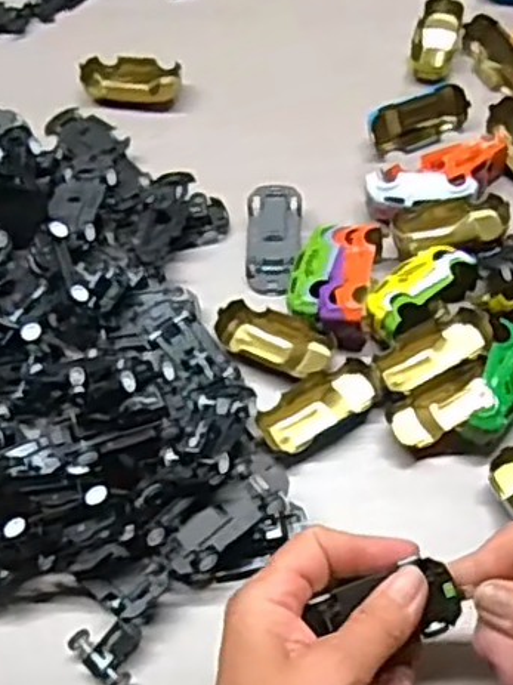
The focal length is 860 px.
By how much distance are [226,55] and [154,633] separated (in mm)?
383

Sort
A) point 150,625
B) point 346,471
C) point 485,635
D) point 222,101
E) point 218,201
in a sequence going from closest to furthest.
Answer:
point 485,635
point 150,625
point 346,471
point 218,201
point 222,101

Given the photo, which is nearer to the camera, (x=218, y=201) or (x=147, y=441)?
(x=147, y=441)

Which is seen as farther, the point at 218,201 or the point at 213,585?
the point at 218,201

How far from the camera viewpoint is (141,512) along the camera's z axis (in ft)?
1.26

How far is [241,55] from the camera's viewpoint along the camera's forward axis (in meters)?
0.59

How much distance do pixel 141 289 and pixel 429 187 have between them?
17.1 cm

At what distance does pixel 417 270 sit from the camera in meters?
0.45

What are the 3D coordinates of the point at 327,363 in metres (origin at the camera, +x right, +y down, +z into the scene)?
(0.037, 0.011, 0.448)

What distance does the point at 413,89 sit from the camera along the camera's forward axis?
0.56 m

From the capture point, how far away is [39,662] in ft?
1.24

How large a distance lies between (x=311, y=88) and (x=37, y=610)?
0.36 m

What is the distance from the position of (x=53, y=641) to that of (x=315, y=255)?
231 millimetres

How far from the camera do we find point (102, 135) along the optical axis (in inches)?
21.42

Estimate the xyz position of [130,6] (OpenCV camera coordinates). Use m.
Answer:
(-0.086, -0.232, 0.629)

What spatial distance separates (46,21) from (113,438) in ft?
1.18

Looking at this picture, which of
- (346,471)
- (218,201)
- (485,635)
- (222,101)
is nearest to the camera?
(485,635)

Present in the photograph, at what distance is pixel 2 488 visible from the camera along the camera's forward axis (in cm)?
38.3

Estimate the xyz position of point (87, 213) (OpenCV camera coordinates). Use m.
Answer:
(-0.091, -0.069, 0.486)

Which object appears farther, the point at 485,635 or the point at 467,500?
the point at 467,500

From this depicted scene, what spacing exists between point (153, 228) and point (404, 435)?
0.19m

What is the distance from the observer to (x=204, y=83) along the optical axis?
0.58 meters

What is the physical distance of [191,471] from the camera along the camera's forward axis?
386mm
